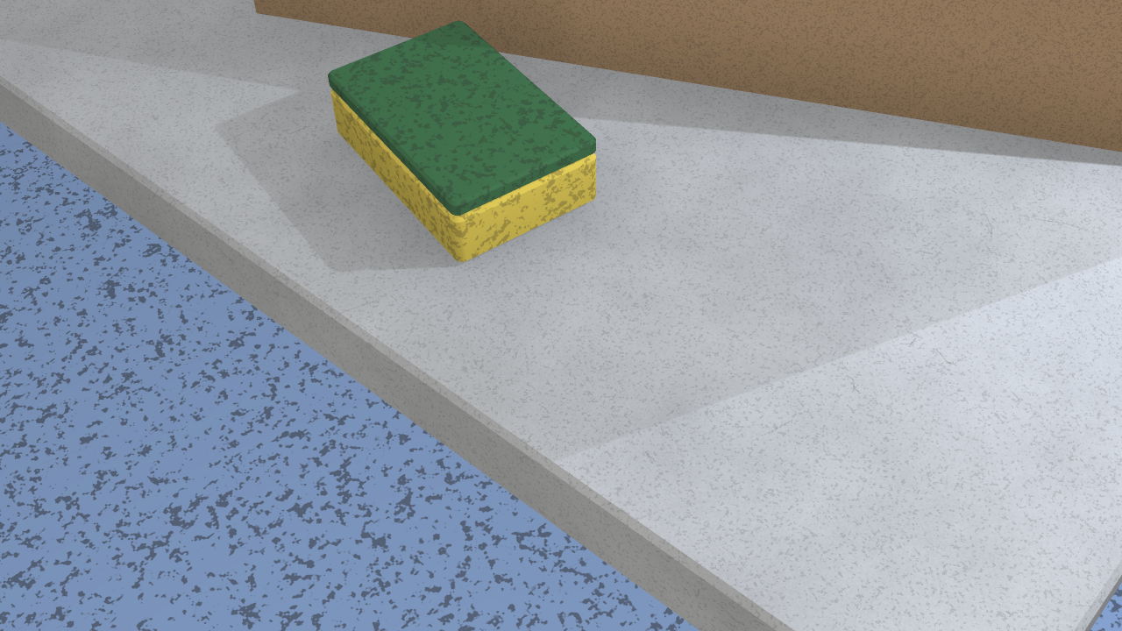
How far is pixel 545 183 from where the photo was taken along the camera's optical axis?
0.420 metres

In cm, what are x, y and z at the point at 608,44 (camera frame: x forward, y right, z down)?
(48.5, 1.8, -10.2)

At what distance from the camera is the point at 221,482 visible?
4.138 feet

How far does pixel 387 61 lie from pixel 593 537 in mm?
187

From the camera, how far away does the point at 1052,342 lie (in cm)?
39.5

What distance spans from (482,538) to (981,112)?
0.834 metres

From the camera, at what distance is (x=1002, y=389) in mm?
382

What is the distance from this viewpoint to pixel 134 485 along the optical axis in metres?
1.261

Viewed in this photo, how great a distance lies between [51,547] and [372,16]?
0.880 metres

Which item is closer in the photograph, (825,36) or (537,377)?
(537,377)

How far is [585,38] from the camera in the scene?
1.594 ft

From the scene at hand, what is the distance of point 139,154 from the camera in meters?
0.463

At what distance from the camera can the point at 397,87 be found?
0.443 m

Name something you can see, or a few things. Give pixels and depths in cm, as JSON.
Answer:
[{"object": "sponge", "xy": [464, 138], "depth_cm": 42.3}]

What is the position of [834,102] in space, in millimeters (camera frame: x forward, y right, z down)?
(475, 100, -78)

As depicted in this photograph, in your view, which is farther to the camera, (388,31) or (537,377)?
(388,31)

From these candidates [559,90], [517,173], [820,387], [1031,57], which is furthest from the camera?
[559,90]

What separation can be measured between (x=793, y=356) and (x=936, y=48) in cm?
13.2
